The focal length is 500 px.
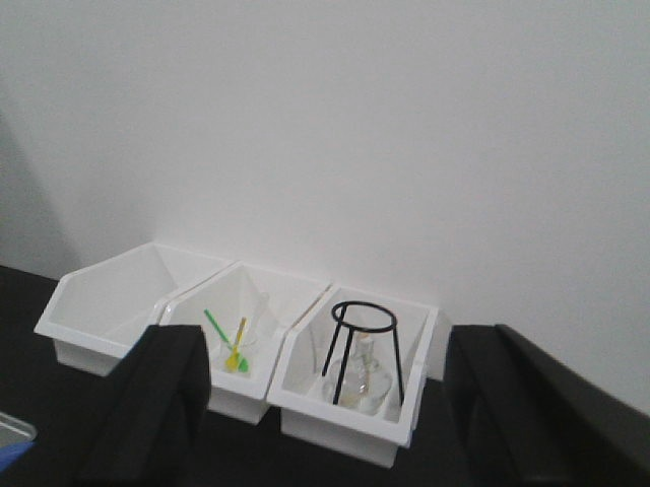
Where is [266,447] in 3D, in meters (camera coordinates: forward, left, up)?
(0.558, 0.063, -0.242)

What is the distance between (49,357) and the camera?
2.233 ft

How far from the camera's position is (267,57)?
0.708 metres

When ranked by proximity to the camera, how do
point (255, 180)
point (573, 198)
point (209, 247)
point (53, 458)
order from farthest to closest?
point (209, 247) → point (255, 180) → point (573, 198) → point (53, 458)

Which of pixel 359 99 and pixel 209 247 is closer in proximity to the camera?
pixel 359 99

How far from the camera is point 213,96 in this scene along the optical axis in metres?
0.746

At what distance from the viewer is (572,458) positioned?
75mm

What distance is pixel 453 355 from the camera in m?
0.110

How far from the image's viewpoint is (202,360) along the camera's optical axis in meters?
0.111

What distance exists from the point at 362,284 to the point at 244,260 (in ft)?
0.632

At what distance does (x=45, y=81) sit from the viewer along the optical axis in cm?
83.1

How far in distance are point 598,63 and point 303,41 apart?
36.8cm

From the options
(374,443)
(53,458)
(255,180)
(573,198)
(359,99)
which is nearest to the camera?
(53,458)

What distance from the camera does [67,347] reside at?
2.119 ft

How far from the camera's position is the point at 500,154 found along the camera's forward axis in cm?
64.5

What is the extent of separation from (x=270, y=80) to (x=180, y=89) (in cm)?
14.8

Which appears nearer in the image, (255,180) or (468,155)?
(468,155)

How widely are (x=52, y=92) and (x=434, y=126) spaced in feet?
2.036

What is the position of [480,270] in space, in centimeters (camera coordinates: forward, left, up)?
(68.3, -21.3, -5.6)

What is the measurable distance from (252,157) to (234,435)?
38.4 centimetres

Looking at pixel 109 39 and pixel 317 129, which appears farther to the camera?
pixel 109 39

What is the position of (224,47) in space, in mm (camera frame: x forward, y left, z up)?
(724, 142, 261)

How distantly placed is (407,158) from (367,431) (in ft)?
1.152
